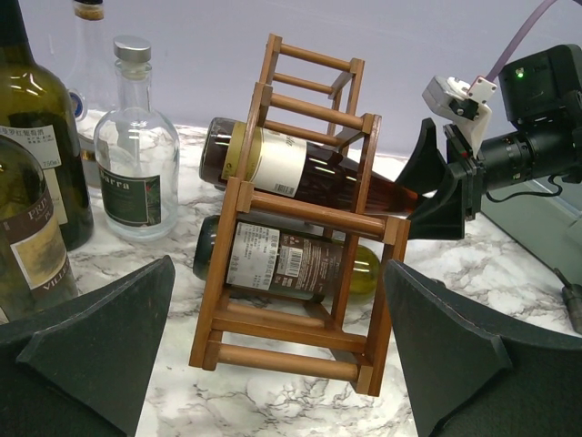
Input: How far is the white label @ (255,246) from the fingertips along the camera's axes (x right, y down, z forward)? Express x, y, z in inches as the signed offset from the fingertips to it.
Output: (-1.3, 0.2, 8.6)
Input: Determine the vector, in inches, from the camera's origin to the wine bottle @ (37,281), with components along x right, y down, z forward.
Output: (-8.7, 2.0, 11.9)
